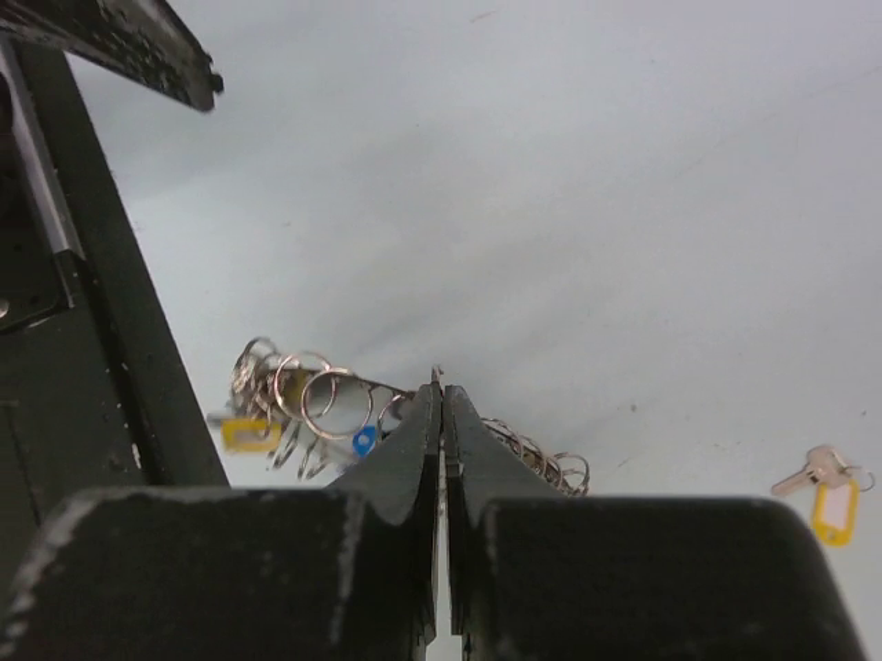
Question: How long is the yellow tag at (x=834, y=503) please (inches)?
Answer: about 1.5 in

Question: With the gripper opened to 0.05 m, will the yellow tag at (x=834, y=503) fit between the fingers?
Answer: yes

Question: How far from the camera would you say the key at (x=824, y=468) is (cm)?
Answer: about 35.1 cm

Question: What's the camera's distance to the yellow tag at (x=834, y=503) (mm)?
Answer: about 344 mm

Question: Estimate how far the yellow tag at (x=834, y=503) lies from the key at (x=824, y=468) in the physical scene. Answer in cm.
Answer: about 2.2 cm

